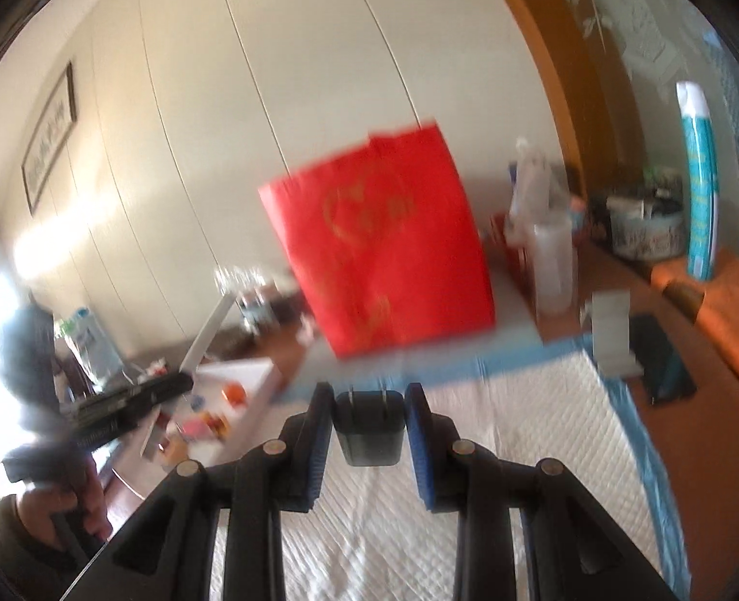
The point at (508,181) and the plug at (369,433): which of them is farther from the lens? The point at (508,181) sits farther back.
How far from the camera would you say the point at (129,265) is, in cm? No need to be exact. Approximately 104 cm.
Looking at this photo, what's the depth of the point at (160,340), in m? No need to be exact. 1.21 m.
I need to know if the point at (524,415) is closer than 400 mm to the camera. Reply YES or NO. YES
